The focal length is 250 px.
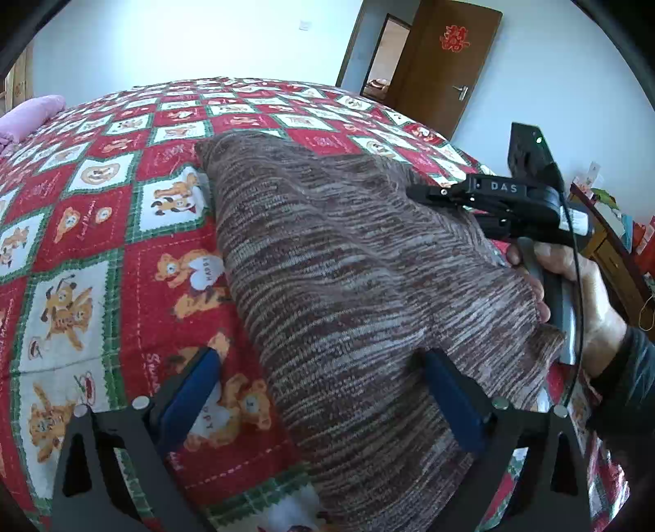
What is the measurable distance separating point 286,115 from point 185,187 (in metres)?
0.287

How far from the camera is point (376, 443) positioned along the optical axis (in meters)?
0.078

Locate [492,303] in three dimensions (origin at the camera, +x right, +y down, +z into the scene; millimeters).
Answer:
(109, 16, 130)

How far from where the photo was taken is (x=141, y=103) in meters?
0.371

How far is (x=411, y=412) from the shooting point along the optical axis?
86mm

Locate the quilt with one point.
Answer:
(82,229)

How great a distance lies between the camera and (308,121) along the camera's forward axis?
368 millimetres

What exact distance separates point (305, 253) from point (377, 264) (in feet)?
0.126

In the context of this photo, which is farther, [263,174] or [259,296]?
[263,174]

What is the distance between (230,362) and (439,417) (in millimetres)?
98

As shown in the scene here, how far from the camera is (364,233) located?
0.146 meters

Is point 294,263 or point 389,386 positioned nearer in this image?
point 389,386

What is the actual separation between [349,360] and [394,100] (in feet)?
9.772

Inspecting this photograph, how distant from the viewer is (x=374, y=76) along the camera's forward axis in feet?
10.417

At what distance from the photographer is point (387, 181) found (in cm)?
19.4

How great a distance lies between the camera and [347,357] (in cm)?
9.1

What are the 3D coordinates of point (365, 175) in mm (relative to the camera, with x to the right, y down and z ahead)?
(38, -86, 194)

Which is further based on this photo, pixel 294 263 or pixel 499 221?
pixel 499 221
